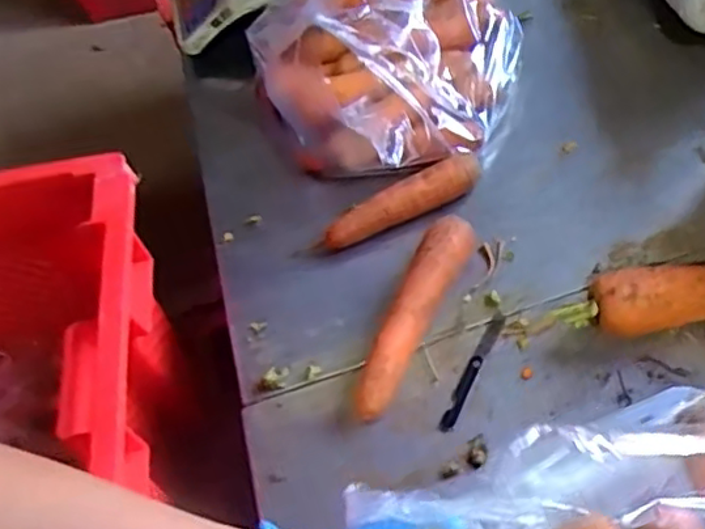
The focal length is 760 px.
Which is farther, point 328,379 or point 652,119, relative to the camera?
point 652,119

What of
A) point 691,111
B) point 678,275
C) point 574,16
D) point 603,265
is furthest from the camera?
point 574,16

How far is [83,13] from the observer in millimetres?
2083

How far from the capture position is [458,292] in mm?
686

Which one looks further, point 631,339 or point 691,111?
point 691,111

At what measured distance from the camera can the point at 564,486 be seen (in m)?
0.36

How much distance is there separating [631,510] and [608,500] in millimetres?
15

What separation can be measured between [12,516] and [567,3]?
0.80 m

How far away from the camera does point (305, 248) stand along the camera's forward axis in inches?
29.38

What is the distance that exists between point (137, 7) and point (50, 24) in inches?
9.30

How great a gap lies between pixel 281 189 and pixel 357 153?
0.12 meters

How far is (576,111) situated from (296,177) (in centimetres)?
30.4

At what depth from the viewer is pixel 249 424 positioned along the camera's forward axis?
66.9cm

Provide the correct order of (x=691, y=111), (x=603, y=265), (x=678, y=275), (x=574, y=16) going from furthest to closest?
1. (x=574, y=16)
2. (x=691, y=111)
3. (x=603, y=265)
4. (x=678, y=275)

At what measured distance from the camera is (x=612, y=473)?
363mm

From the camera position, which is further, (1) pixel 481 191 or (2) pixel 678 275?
(1) pixel 481 191

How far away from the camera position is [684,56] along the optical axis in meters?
0.79

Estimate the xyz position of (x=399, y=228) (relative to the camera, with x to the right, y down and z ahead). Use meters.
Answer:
(0.048, -0.035, 0.730)

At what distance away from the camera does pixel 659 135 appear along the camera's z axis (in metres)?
0.74

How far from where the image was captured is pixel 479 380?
2.106 feet

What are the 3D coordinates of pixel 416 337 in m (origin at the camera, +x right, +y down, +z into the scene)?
(0.057, 0.061, 0.644)

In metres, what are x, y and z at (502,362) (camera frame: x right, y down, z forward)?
(0.132, 0.084, 0.647)

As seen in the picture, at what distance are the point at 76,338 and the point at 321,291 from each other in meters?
0.20
